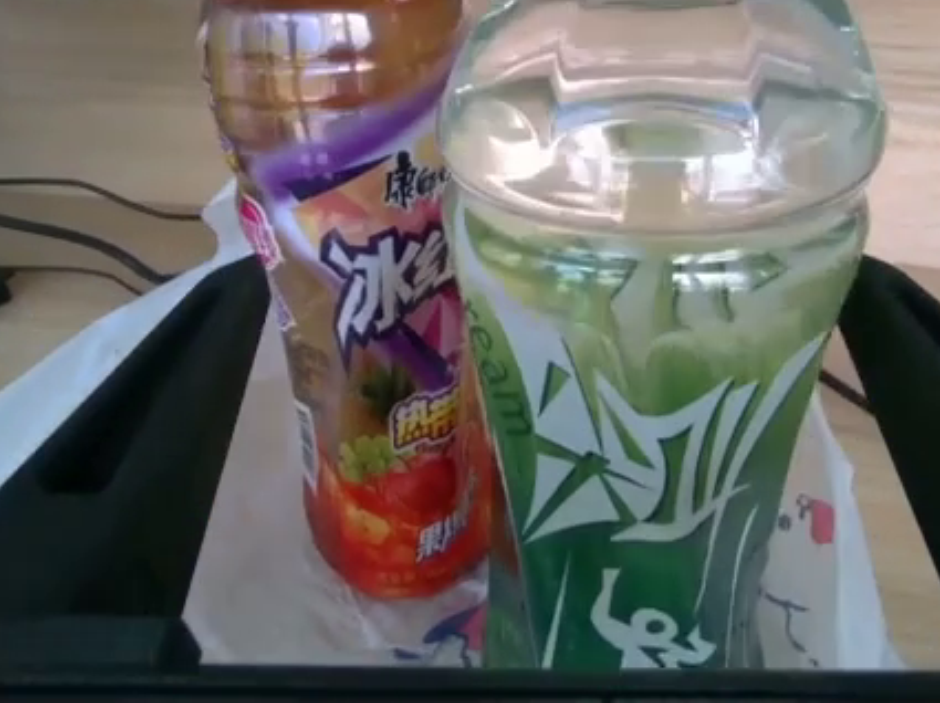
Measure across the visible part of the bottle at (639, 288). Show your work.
Actual size ~ 5.6 cm
Opposite edges: (461, 288), (848, 288)
Apparent size = 848 - 461 = 387 px
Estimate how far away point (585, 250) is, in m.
0.096
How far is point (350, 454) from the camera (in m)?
0.197
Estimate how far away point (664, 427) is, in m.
0.106
